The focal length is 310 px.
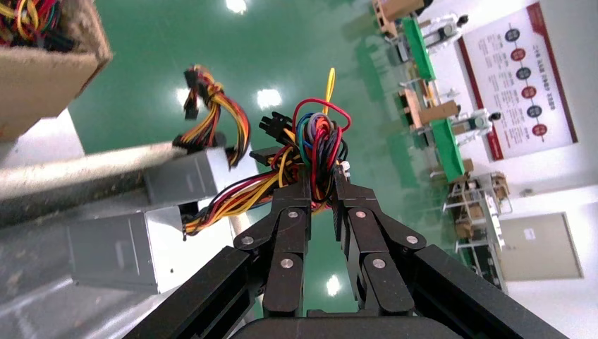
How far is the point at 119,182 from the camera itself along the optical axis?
1.474ft

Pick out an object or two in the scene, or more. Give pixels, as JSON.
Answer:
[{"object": "box", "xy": [113, 251]}]

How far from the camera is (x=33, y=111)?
356mm

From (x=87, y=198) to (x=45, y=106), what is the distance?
13.0 cm

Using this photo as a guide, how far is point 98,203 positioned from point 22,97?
165 millimetres

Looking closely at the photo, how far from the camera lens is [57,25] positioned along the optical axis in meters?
0.34

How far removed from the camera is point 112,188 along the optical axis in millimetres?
443

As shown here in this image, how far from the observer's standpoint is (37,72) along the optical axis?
29.4cm

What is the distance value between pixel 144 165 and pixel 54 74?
138 millimetres

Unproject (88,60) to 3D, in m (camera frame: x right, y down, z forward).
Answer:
(-0.223, -0.118, 0.320)

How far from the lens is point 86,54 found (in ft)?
1.09

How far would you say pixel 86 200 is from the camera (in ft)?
1.38

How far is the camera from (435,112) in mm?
3806

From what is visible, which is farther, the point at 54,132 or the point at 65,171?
the point at 54,132

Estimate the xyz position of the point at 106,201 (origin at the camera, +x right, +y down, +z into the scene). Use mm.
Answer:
(-283, 42, 444)

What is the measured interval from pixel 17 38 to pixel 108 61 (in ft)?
0.26
